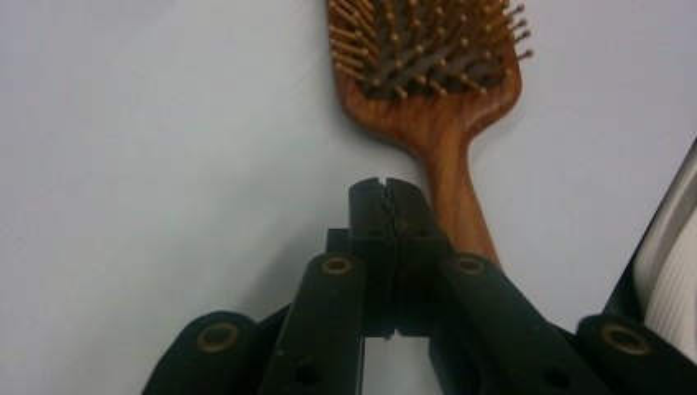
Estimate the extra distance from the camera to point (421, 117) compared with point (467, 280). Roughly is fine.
82mm.

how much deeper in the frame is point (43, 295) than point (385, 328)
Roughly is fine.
64mm.

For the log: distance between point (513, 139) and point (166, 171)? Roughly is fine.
161mm.

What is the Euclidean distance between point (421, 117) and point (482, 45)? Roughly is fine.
45mm.

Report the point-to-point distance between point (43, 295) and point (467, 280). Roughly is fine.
169mm.

